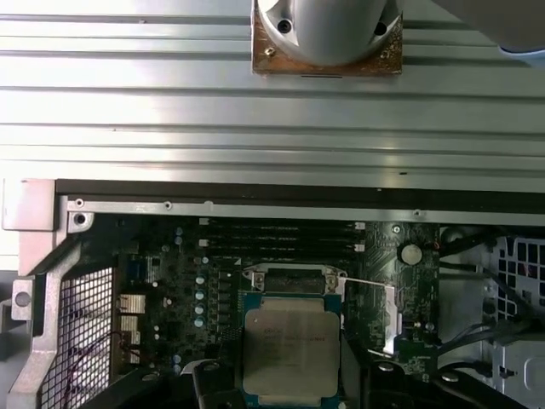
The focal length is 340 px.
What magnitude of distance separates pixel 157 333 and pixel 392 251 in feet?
0.797

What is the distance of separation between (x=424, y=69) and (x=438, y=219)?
248 millimetres

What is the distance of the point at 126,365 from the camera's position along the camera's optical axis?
31.6cm

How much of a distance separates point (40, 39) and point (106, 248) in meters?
0.279

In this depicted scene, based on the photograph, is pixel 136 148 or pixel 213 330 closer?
pixel 213 330

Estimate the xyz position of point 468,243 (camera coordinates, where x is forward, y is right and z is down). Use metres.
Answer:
(0.341, 0.202, 0.036)

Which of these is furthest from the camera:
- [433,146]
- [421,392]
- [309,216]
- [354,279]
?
[433,146]

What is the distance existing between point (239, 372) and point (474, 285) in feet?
0.991

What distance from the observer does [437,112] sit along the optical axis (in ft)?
1.184

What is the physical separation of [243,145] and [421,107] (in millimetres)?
195

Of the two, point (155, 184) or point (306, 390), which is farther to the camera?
point (155, 184)

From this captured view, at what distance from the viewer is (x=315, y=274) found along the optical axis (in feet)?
1.085

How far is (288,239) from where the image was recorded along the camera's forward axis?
333 mm

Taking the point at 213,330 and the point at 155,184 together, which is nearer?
the point at 155,184

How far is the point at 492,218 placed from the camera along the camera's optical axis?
184mm

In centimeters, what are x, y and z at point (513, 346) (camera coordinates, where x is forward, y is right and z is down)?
(25.4, 18.4, 10.5)

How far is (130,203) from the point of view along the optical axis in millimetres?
187

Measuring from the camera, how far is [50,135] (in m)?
0.363

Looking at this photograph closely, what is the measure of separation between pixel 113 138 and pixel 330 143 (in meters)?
0.233

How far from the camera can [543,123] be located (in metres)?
0.360

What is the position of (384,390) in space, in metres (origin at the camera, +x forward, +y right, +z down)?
(0.097, 0.033, 0.053)

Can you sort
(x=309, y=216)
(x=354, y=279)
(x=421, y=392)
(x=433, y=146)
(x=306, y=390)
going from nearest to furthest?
1. (x=421, y=392)
2. (x=306, y=390)
3. (x=309, y=216)
4. (x=354, y=279)
5. (x=433, y=146)

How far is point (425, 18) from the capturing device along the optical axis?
36.4 cm
